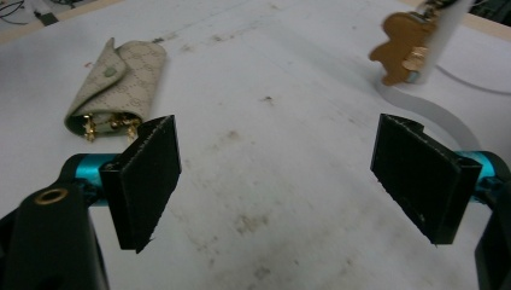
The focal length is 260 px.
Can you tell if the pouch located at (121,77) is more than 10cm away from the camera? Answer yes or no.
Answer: Yes
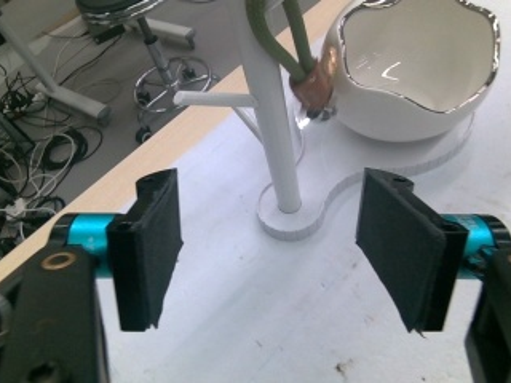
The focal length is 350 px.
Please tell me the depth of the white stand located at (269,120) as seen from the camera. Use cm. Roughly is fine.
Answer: 21cm
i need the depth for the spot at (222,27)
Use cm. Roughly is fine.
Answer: 164cm
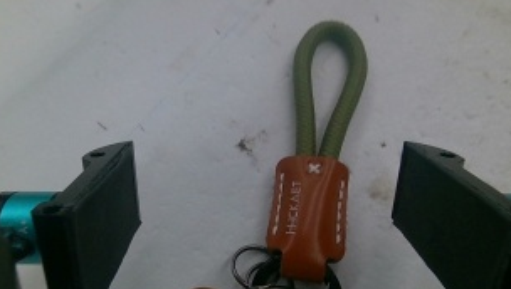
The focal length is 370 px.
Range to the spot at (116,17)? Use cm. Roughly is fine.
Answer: 17cm
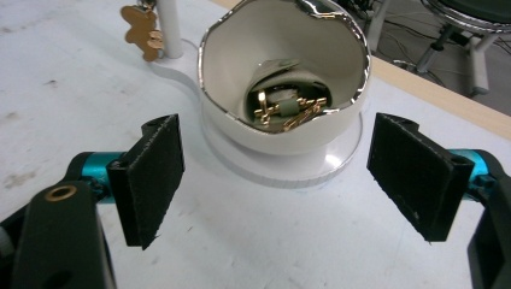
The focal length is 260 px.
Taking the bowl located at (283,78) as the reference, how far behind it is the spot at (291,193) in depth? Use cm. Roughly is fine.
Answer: 5cm
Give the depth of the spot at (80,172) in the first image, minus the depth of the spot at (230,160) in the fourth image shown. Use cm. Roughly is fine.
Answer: -15cm
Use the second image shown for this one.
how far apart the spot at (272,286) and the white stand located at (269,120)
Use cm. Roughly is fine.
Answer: 13cm
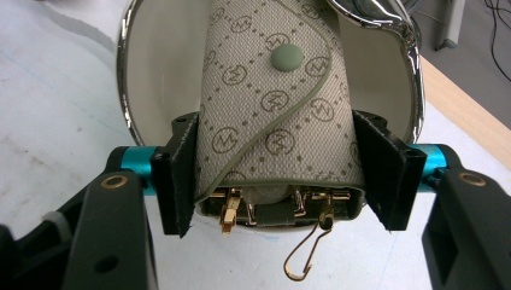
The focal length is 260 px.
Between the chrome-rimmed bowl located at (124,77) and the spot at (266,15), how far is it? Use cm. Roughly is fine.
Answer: 6cm
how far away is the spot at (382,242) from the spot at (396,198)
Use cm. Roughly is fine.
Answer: 15cm
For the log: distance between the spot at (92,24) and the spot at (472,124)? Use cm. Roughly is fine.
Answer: 38cm
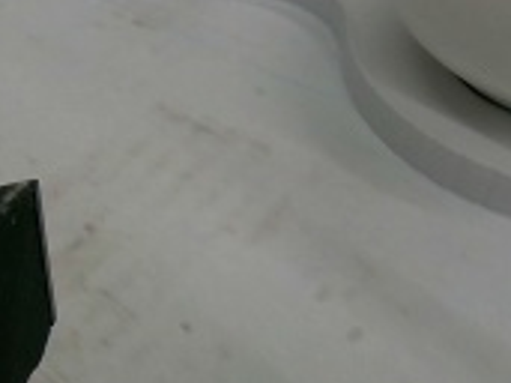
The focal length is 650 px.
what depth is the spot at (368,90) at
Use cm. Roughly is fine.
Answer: 22cm
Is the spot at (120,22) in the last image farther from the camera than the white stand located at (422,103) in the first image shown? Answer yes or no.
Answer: Yes
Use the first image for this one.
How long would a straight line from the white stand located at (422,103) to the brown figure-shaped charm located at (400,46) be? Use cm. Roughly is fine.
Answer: 5cm
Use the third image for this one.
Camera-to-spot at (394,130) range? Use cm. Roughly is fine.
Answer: 14cm
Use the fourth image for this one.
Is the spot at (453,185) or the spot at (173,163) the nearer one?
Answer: The spot at (453,185)
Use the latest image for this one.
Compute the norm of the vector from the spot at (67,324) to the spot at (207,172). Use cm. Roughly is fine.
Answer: 7cm
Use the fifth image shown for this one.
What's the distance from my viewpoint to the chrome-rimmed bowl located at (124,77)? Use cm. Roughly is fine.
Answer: 10cm
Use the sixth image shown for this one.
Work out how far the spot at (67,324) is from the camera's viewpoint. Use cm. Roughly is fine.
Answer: 17cm
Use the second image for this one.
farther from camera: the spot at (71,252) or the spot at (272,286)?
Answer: The spot at (272,286)
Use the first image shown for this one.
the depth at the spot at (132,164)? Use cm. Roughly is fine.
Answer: 7cm
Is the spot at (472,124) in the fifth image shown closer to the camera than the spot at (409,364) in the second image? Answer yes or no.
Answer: No
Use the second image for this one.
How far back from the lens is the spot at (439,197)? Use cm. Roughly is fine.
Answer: 29cm
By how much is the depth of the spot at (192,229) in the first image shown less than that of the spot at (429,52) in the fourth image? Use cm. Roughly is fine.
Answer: 80cm
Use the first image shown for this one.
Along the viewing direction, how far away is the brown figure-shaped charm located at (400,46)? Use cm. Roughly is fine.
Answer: 20cm
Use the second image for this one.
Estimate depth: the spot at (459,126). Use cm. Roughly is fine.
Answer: 31cm
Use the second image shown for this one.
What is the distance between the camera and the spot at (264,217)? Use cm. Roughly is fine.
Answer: 29cm
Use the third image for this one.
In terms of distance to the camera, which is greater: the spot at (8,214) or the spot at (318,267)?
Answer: The spot at (318,267)
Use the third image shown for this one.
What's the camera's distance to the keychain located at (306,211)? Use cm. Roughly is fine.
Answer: 11cm
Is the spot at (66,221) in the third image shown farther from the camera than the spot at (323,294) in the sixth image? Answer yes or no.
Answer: No
